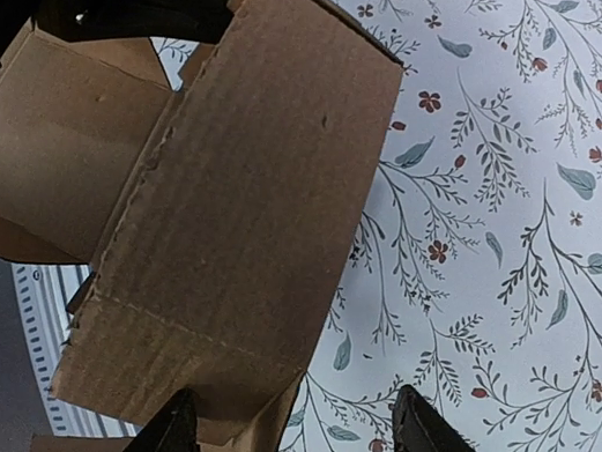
Input: What distance is there between point <600, 139> and point <474, 385>? Use mm.
Output: ~194 mm
Input: Along the viewing direction, how far away is point <16, 441>? Use mm.
Output: ~348 mm
Input: From the camera, how far is point <600, 139>? Use mm.
Output: ~222 mm
